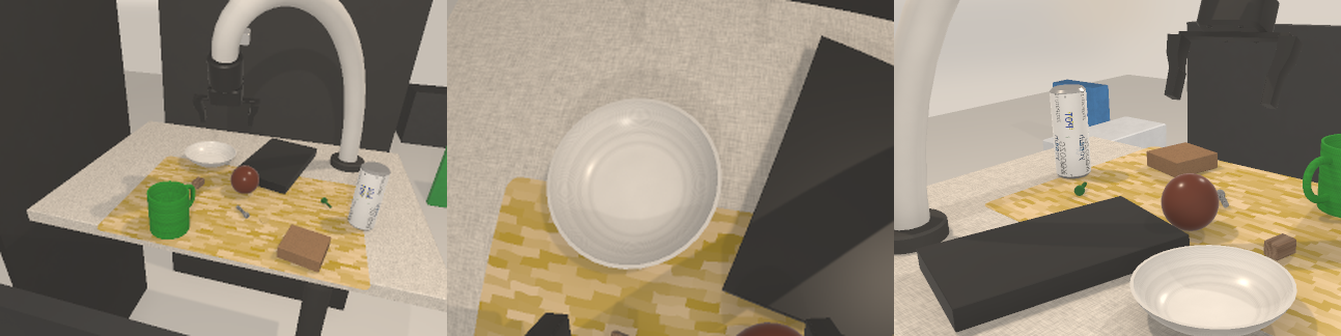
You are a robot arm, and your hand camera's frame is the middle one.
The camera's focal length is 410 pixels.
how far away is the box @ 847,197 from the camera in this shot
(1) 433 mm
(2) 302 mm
(2) 302 mm

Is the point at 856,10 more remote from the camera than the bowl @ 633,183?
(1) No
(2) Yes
(2) Yes

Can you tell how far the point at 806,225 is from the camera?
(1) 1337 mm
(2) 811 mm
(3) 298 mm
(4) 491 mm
(3) 298 mm

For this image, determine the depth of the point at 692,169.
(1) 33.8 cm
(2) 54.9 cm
(1) 33.8 cm

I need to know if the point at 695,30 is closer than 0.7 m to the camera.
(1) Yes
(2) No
(1) Yes

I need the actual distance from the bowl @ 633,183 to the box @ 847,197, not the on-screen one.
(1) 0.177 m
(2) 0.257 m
(1) 0.177 m

